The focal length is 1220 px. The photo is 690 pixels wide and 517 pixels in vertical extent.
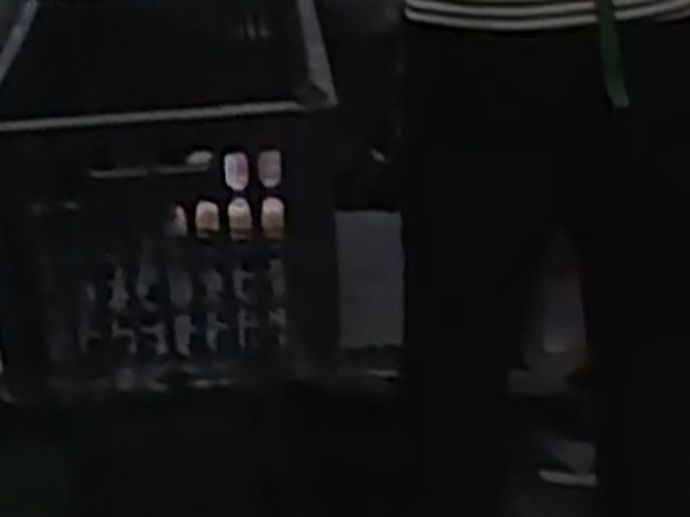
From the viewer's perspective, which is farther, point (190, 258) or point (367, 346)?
point (367, 346)

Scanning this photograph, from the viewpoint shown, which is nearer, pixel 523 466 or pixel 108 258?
pixel 108 258

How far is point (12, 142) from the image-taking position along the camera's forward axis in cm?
102.3

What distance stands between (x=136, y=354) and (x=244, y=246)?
159 millimetres

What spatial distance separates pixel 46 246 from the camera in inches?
44.20

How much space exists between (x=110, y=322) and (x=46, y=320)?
0.222 ft

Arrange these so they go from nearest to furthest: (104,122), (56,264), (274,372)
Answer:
(104,122)
(56,264)
(274,372)

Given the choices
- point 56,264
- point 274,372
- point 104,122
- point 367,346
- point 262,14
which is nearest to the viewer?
point 104,122

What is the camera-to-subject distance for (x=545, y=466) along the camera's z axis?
6.078 feet

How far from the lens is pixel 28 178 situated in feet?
3.473

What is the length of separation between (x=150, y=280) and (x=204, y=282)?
0.068 m

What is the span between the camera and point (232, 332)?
46.56 inches

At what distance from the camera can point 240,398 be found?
4.057ft

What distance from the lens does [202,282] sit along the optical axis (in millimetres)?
1231

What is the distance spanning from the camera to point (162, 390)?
1185 mm

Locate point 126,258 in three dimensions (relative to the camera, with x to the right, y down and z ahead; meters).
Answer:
(-0.208, 0.000, 1.156)

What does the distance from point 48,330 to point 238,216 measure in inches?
8.95

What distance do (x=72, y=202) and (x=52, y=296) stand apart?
122 millimetres

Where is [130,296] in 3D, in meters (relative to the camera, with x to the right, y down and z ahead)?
(-0.209, 0.037, 1.185)

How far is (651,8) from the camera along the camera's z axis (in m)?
1.246

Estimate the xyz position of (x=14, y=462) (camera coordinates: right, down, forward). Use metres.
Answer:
(-0.550, 0.340, 2.007)

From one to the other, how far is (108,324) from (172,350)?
0.226 feet

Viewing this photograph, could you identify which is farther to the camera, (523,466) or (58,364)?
(523,466)
